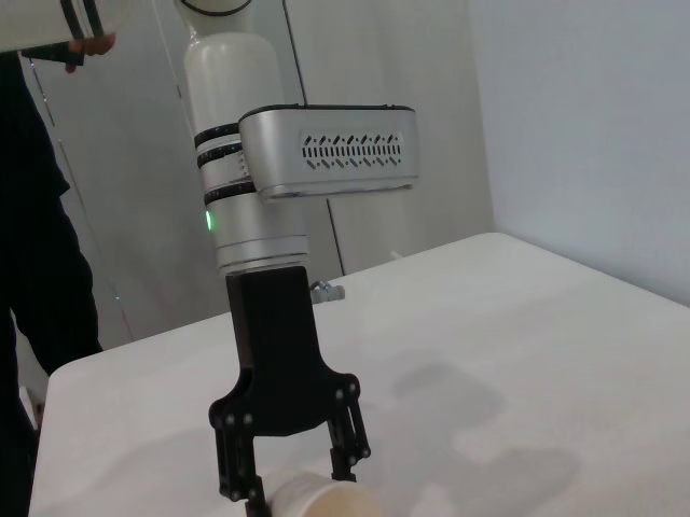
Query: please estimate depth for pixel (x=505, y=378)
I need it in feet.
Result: Maybe 1.9 feet.
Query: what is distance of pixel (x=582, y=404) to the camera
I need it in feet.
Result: The depth is 1.7 feet.
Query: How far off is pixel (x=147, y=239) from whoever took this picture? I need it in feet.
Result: The depth is 6.4 feet.
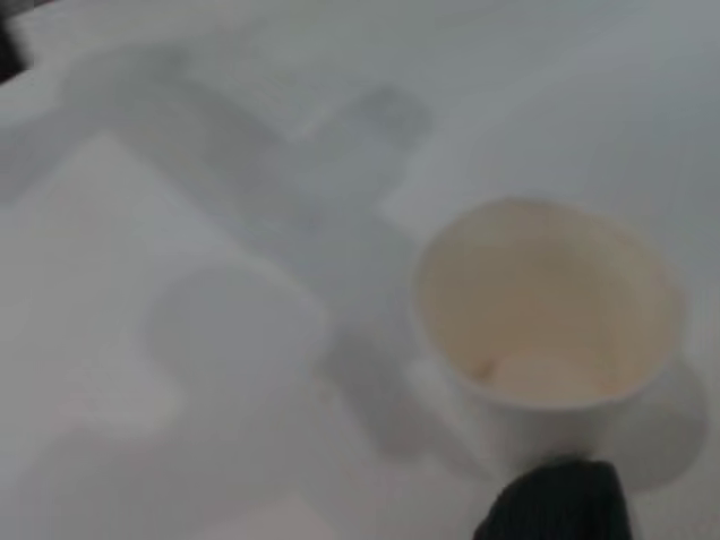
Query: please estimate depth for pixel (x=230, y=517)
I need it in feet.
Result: Maybe 0.8 feet.
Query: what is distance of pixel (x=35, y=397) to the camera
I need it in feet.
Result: The depth is 1.0 feet.
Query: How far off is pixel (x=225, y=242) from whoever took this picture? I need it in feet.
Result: The depth is 1.1 feet.
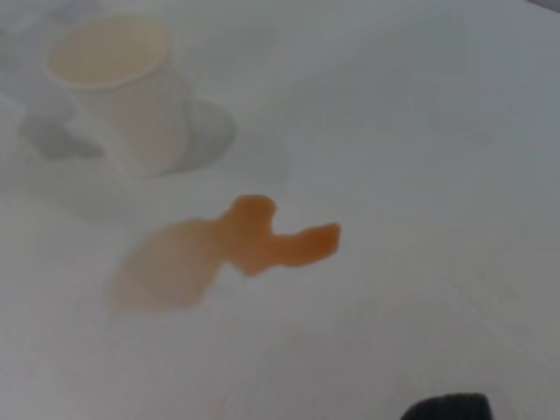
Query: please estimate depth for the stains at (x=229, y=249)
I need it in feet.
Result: Maybe 1.0 feet.
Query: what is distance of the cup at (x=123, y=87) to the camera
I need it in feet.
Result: The depth is 1.0 feet.
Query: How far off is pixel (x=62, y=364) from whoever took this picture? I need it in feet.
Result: The depth is 0.9 feet.
